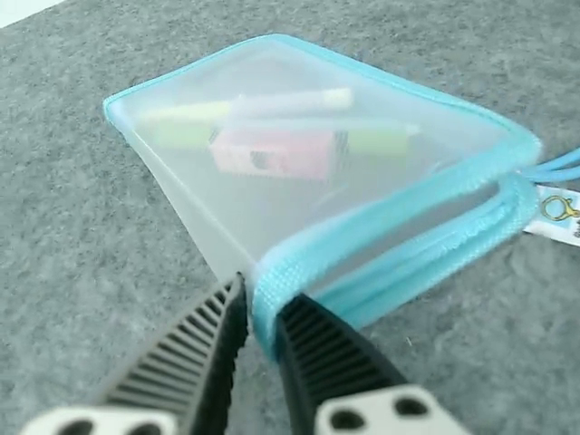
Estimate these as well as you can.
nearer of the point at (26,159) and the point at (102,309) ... point at (102,309)
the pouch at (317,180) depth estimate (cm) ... 19.2
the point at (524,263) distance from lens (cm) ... 17.3
